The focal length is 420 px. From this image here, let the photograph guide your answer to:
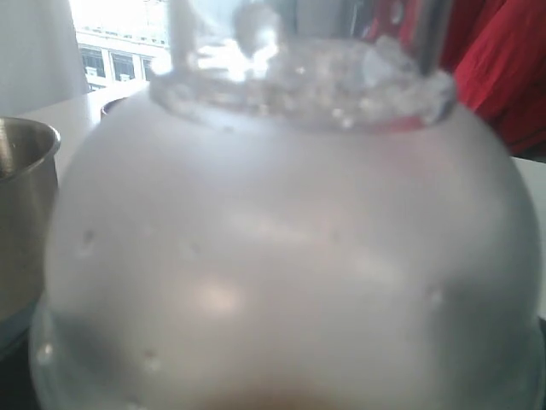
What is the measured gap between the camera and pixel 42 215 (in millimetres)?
208

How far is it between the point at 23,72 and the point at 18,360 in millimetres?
655

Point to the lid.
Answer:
[281,257]

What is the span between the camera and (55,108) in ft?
2.028

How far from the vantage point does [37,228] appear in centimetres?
20.6

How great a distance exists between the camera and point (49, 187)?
0.687ft

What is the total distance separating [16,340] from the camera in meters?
0.080

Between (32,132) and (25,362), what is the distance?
17.7 cm

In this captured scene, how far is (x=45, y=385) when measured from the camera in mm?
89

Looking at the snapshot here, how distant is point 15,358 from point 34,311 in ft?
0.049

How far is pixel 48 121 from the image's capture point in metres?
0.571

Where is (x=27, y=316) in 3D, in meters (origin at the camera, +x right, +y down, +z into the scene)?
(-0.051, 0.027, 0.089)

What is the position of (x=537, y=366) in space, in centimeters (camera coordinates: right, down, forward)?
(5.1, 3.5, 8.2)

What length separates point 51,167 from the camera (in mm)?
208
